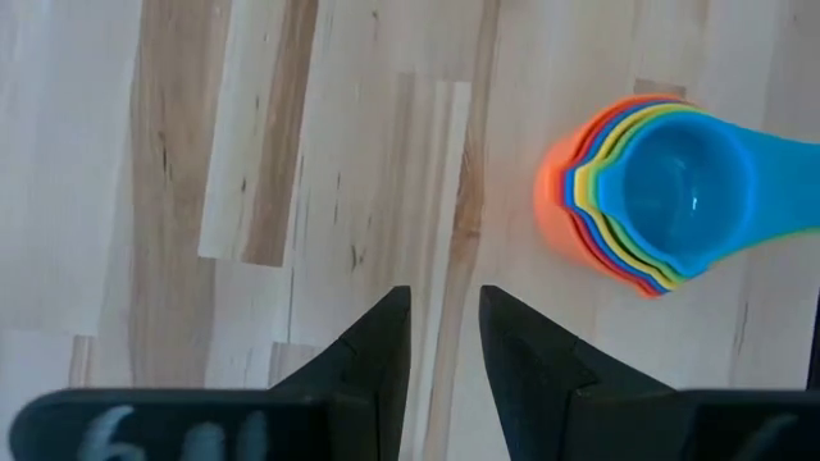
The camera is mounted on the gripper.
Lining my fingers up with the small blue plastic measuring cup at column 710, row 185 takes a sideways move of 12.1 cm to the right.
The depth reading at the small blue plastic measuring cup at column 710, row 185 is 18.1 cm.
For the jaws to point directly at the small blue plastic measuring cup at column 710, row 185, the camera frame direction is up.
